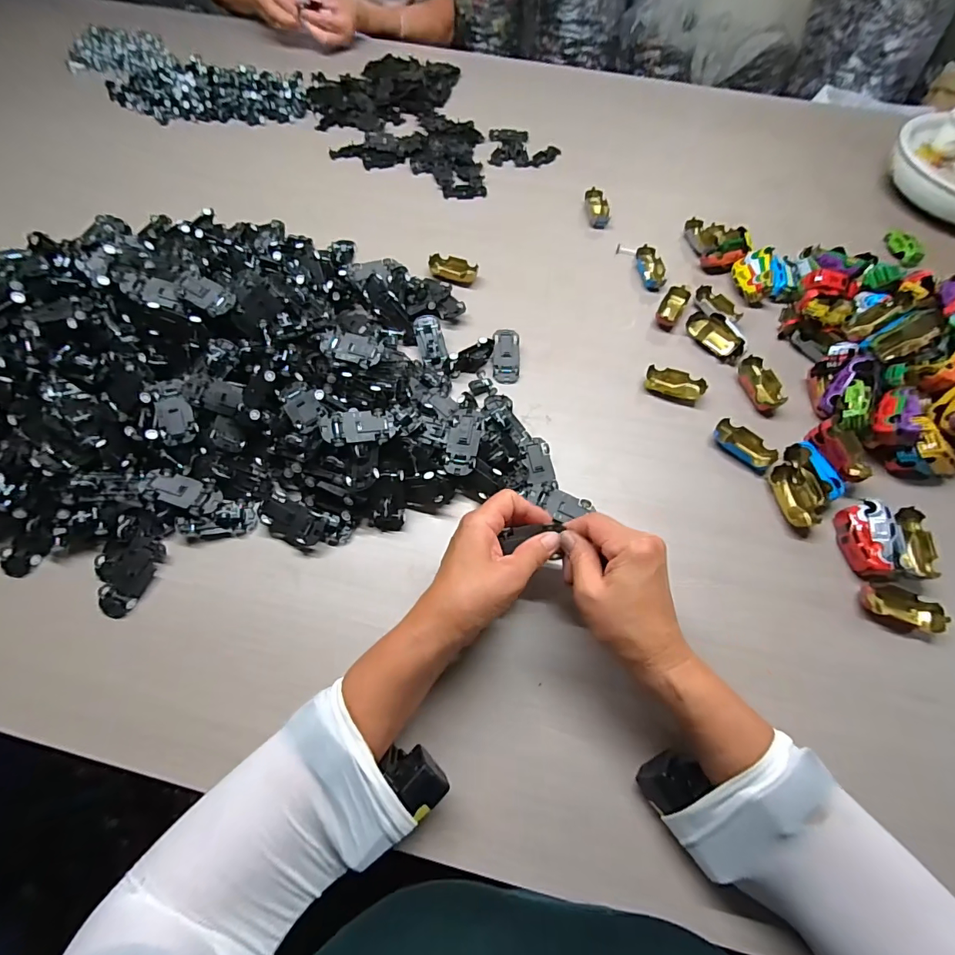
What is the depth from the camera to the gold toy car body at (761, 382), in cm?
49.8
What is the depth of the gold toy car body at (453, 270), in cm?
57.4
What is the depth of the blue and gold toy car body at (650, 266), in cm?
58.7
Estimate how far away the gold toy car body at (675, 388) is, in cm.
49.9
